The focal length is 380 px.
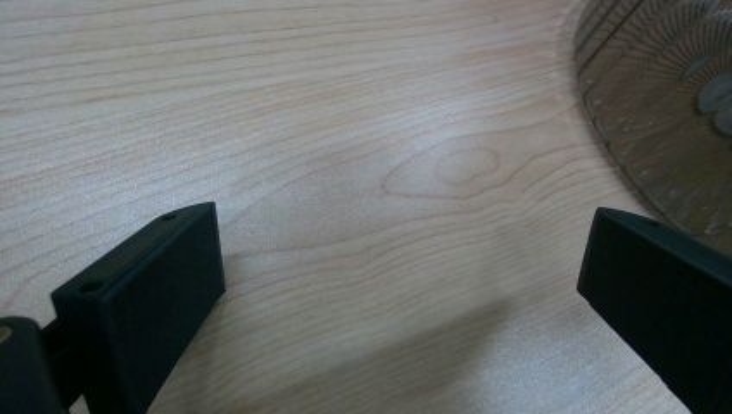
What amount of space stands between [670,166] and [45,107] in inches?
7.74

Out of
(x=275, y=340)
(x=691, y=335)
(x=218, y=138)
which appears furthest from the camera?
(x=218, y=138)

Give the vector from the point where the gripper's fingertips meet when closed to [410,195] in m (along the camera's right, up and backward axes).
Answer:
(0.004, 0.011, -0.006)

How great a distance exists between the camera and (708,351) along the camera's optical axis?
62 millimetres

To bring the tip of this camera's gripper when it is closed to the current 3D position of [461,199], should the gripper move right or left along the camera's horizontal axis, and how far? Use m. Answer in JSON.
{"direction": "right", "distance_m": 0.022}

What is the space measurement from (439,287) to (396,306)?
0.014m

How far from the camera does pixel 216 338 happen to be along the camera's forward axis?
94 mm

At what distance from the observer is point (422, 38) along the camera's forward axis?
0.492ft

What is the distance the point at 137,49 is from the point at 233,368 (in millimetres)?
107

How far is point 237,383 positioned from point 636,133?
0.487ft

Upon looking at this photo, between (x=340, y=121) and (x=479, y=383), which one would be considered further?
(x=340, y=121)

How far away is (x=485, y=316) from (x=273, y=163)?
78mm

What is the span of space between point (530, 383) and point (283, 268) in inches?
2.97

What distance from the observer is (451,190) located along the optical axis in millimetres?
123

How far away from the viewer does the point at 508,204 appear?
0.126 metres

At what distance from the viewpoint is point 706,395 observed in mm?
62

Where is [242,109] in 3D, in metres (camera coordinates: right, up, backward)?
(-0.040, 0.032, -0.122)

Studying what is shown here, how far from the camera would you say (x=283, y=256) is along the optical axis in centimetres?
10.5

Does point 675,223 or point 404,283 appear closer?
point 404,283

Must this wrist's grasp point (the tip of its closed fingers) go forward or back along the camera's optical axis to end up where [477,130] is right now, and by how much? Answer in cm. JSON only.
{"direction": "forward", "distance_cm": 2.2}

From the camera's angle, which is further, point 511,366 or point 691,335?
point 511,366

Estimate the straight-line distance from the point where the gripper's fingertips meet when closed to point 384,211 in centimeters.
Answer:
0.8

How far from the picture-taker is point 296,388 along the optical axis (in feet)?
0.303

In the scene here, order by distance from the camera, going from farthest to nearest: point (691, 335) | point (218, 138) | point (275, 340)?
point (218, 138) > point (275, 340) > point (691, 335)

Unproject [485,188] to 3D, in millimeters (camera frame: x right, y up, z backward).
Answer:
(40, 6, -126)

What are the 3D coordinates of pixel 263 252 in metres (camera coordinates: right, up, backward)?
(-0.029, -0.013, -0.104)

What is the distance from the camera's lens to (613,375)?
0.355ft
